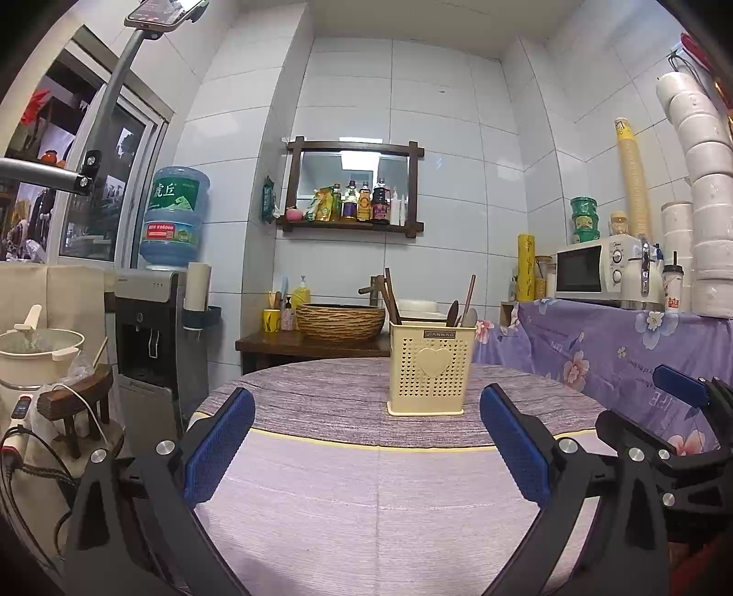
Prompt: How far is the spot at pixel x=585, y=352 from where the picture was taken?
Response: About 73.8 centimeters.

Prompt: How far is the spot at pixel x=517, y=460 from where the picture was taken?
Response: About 7.3 centimeters.

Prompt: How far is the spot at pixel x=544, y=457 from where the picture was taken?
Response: About 6.1 centimeters.

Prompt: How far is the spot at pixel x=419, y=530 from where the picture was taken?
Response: About 18.4 centimeters.

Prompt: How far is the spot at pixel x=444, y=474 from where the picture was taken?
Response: About 27.3 centimeters.

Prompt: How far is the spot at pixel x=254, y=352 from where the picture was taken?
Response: About 103.3 centimeters.

